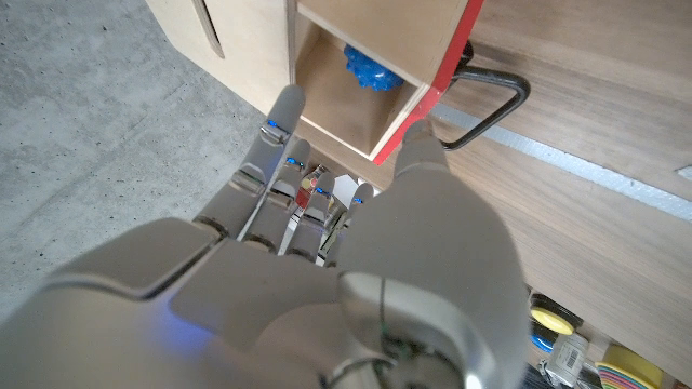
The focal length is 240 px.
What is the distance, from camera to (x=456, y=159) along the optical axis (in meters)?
0.300

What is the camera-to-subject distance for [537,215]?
28.1 cm

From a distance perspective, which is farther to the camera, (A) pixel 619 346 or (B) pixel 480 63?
(A) pixel 619 346

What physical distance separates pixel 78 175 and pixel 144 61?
218mm

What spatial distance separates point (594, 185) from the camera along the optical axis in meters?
0.213

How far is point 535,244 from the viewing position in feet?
1.056

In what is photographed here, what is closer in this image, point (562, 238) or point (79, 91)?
point (562, 238)

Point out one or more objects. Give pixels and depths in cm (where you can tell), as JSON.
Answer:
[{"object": "open wooden drawer", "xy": [325, 80], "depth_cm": 24.3}, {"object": "blue spiky stress ball", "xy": [373, 67]}, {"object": "black handle", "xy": [506, 112], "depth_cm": 17.7}]

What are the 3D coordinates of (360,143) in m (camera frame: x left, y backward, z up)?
(-0.019, -0.235, 0.052)

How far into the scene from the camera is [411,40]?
140mm

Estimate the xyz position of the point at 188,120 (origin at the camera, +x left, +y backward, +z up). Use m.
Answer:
(0.330, -0.518, 0.160)

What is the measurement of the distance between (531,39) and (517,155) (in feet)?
0.347

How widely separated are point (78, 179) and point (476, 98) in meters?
0.624

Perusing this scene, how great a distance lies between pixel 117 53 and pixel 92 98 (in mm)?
79

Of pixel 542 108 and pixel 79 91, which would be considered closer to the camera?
pixel 542 108

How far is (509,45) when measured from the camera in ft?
0.585

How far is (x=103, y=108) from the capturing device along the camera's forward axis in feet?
1.319

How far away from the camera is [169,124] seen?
0.493 metres
